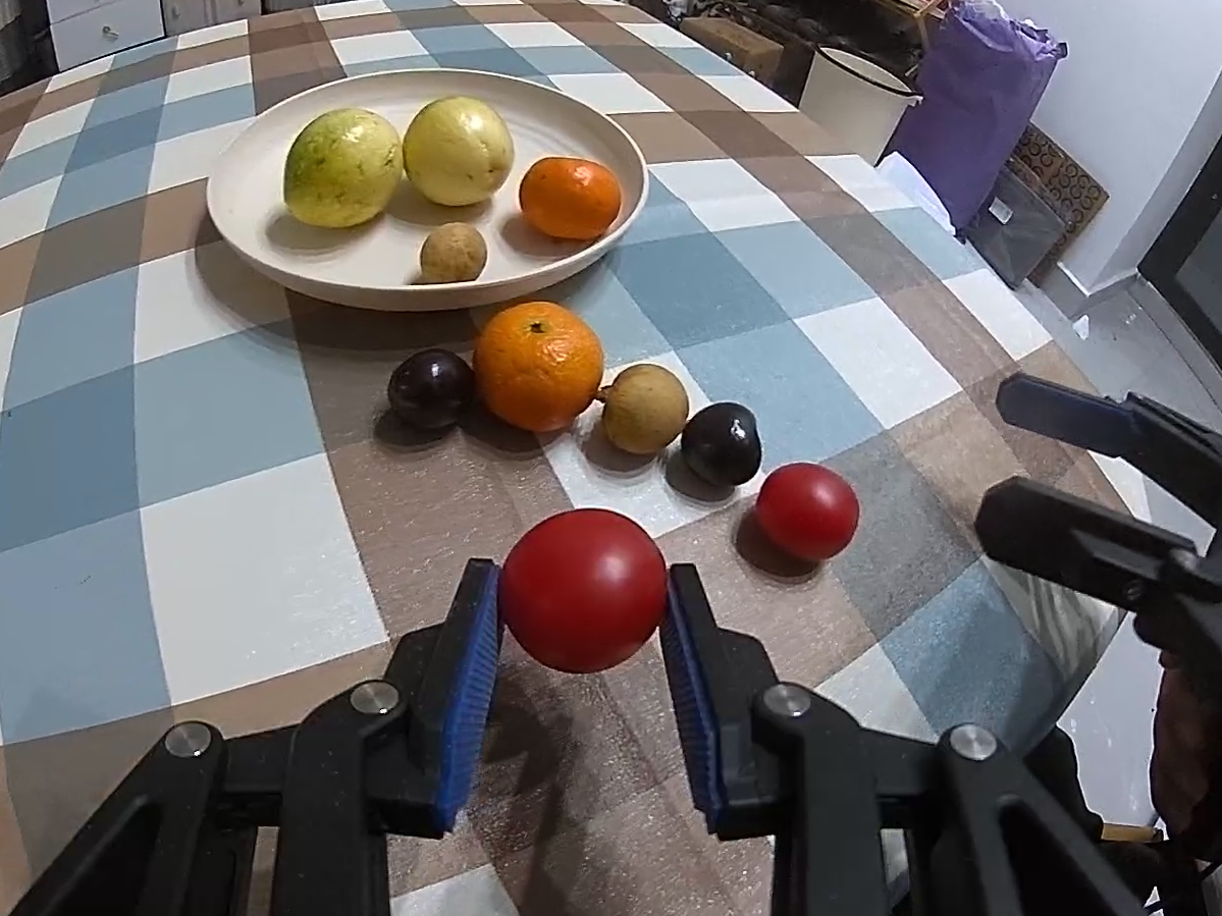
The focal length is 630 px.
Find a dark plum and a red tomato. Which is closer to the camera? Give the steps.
Dark plum: pixel (721, 443), depth ≈ 18.6 cm
Red tomato: pixel (583, 590), depth ≈ 10.3 cm
Depths: 10.3 < 18.6
Closer to the camera: red tomato
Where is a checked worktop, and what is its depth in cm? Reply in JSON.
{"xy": [90, 493], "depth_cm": 15.6}
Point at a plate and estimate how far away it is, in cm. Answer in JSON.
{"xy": [544, 124], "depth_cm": 31.3}
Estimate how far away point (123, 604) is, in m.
0.14
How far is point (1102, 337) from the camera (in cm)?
117.9
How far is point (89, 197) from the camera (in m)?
0.24
